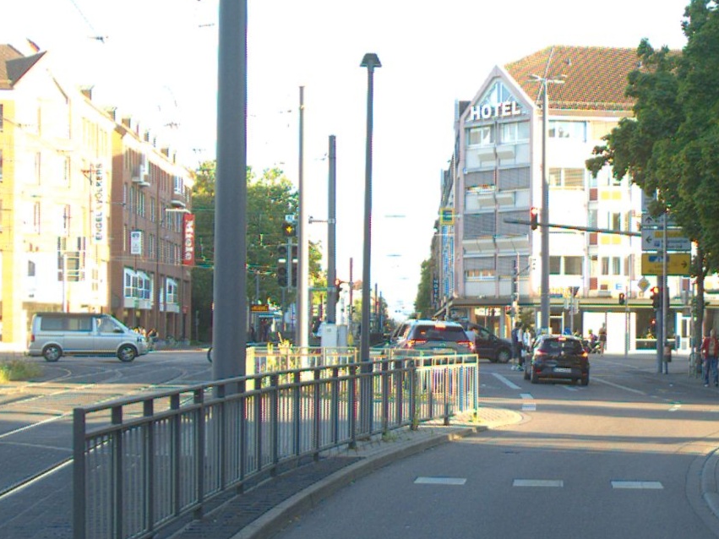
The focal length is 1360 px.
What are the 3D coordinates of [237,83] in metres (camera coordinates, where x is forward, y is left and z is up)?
(14.07, 1.22, 1.79)

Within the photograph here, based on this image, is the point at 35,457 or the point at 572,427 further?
the point at 572,427

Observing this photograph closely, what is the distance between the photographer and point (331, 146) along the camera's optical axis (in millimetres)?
38023

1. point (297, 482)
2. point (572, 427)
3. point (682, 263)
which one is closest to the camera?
point (297, 482)

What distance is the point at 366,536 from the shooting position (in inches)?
403

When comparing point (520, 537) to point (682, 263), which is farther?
point (682, 263)

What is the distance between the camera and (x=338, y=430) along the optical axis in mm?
15010

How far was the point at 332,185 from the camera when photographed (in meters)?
37.9

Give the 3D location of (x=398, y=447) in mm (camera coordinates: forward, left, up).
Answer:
(16445, -469, -2043)

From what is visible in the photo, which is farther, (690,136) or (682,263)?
(682,263)

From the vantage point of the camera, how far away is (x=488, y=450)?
1719cm

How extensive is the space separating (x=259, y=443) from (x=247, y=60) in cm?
403

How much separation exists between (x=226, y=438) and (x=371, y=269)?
21.0 feet

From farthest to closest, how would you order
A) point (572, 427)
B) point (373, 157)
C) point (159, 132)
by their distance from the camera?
1. point (159, 132)
2. point (572, 427)
3. point (373, 157)

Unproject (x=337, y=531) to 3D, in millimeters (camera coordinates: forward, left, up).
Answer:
(10611, 169, -1943)

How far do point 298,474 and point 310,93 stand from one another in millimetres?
17871

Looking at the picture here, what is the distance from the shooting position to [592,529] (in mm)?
10634

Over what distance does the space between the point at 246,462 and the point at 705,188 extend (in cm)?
2222

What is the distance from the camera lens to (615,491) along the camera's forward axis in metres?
13.2

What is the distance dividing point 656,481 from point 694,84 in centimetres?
2055

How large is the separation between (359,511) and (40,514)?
2608 mm

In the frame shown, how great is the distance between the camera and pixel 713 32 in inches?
1263

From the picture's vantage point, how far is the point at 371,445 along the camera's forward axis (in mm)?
16402
